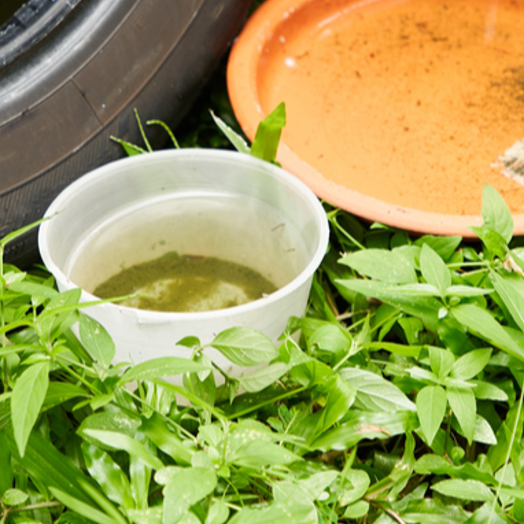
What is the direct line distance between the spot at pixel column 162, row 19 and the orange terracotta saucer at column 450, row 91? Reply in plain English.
distance from the spot at pixel column 162, row 19 to the orange terracotta saucer at column 450, row 91 is roughly 19.2 centimetres
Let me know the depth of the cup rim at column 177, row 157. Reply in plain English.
The depth of the cup rim at column 177, row 157 is 61.4 centimetres.
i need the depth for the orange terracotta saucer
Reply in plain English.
From where the picture was taken, the orange terracotta saucer is about 72.8 centimetres away.
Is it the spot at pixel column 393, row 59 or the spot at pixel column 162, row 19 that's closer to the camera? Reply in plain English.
Between the spot at pixel column 393, row 59 and the spot at pixel column 162, row 19, the one closer to the camera is the spot at pixel column 162, row 19.
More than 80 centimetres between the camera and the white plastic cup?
No.
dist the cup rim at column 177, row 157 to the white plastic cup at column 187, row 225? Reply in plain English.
The straight-line distance between the cup rim at column 177, row 157 and the white plastic cup at column 187, row 225 is 3.8 centimetres.
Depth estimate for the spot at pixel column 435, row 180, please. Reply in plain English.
Measured from the camera, the spot at pixel column 435, row 180 is 67.9 centimetres away.
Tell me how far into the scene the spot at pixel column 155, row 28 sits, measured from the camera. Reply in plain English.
By my estimate, the spot at pixel column 155, row 28 is 64.1 centimetres from the camera.
